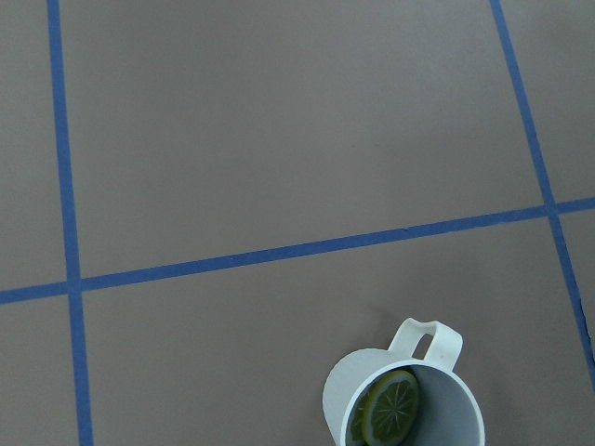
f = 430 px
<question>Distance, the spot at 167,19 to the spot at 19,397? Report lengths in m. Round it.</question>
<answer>0.33 m</answer>
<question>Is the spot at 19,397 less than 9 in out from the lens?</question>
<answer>no</answer>
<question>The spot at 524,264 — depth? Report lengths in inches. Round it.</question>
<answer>14 in</answer>
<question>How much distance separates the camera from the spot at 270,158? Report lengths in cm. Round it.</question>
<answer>36 cm</answer>
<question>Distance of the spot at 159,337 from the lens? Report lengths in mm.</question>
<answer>332 mm</answer>
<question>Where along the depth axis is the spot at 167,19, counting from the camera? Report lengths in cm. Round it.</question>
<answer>38 cm</answer>
